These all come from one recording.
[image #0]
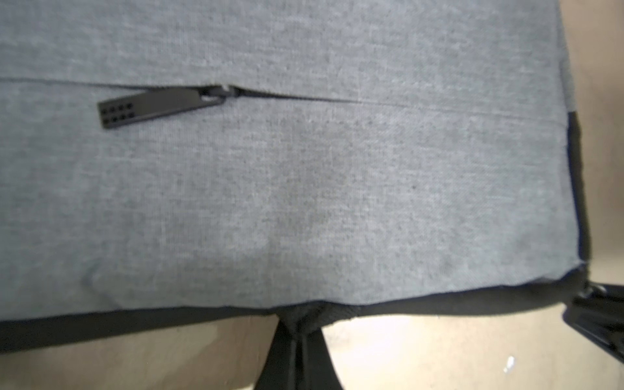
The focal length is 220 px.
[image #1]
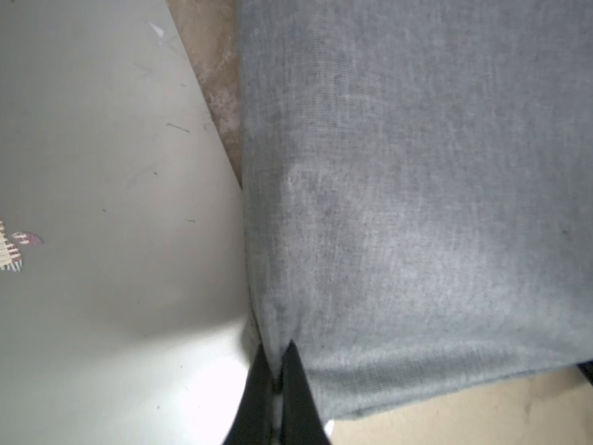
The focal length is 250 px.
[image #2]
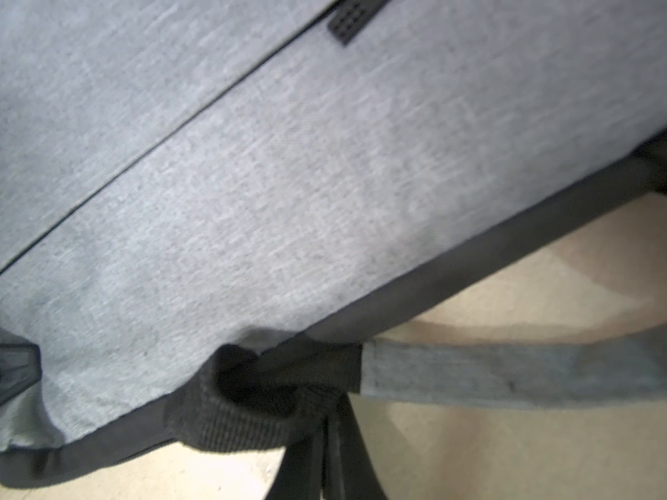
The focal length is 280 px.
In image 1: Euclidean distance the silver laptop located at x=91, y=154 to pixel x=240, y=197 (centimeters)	6
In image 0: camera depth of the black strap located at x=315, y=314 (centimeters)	8
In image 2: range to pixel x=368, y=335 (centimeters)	9
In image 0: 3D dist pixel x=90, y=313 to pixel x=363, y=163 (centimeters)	12
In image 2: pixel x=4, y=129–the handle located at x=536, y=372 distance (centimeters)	19
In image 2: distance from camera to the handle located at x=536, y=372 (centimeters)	9
